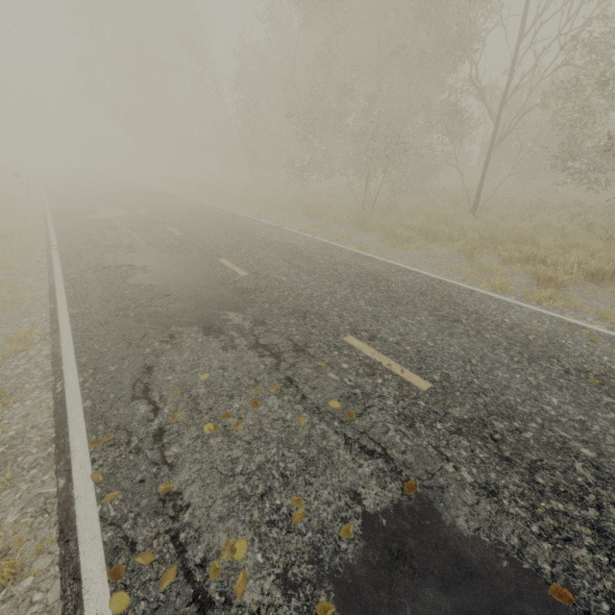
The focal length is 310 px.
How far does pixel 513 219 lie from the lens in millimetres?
11141

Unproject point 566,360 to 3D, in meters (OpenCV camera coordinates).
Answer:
(3.68, 0.76, 4.37)

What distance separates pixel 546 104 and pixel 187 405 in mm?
13980

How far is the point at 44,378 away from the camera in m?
4.60

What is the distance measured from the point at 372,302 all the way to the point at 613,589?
4.49 metres

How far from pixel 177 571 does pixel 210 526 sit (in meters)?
0.35

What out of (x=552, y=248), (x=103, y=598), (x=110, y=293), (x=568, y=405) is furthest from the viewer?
(x=552, y=248)

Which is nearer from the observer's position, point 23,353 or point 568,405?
point 568,405

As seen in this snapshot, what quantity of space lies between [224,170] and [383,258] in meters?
27.8

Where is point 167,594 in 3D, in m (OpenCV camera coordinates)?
(-1.02, 2.09, 2.24)

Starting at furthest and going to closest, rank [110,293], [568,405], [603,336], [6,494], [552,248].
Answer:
[552,248], [110,293], [603,336], [568,405], [6,494]

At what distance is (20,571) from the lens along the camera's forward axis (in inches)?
98.7

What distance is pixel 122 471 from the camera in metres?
3.10

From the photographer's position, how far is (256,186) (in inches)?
897

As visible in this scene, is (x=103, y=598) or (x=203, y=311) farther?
(x=203, y=311)

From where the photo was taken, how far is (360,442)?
10.6 feet

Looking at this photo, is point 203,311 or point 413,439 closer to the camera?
point 413,439

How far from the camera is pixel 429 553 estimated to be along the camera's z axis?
2354 millimetres

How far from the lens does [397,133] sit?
1284 cm

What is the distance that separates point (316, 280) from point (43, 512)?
558 centimetres

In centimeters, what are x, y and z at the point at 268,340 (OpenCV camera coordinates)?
(-62, 53, 493)

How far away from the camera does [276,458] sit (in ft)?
10.2

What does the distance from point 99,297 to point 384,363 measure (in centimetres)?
617
